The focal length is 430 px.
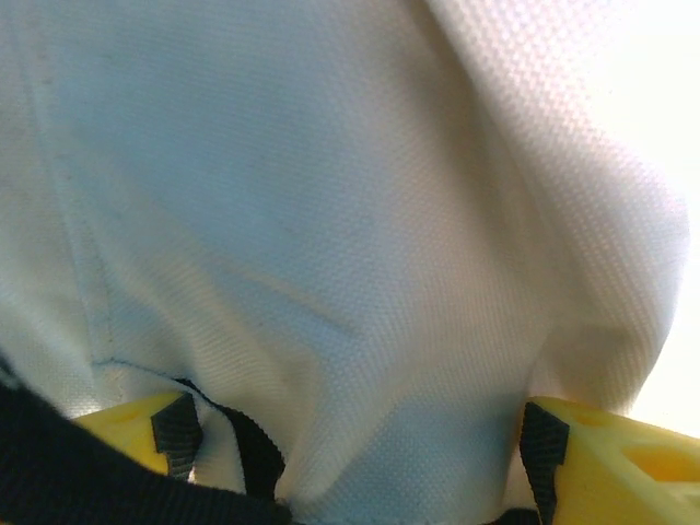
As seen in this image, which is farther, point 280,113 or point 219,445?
point 219,445

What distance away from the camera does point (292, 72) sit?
0.212 feet

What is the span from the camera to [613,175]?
0.207 feet

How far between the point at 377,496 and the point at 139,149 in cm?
8.2

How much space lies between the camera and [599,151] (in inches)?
2.44

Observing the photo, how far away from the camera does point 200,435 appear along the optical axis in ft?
0.33

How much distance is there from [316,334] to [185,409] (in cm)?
3.5

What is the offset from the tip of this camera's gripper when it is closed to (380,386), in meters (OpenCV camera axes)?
(0.004, -0.011, -0.013)

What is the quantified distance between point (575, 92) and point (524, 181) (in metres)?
0.01

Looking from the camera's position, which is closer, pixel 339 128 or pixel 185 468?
pixel 339 128

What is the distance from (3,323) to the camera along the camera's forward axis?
9.7 cm

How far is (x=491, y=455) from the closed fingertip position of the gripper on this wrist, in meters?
0.03

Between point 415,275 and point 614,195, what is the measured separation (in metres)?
0.03

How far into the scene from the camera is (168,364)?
3.88 inches

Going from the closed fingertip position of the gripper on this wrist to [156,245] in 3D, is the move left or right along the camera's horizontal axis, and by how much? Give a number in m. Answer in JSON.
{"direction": "left", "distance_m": 0.040}

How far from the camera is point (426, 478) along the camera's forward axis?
87 millimetres

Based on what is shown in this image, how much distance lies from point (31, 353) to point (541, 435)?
11.6 centimetres

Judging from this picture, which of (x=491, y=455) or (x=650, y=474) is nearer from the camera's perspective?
(x=650, y=474)

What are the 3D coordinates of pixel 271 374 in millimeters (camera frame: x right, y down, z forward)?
(-16, 23, 87)

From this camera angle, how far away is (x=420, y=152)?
7.0 cm

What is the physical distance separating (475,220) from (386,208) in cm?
1.7

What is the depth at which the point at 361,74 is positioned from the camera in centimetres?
6.4

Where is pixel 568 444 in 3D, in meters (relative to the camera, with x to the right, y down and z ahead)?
(0.038, 0.032, 0.074)

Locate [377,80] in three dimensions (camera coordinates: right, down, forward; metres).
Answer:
(0.004, -0.028, 0.065)
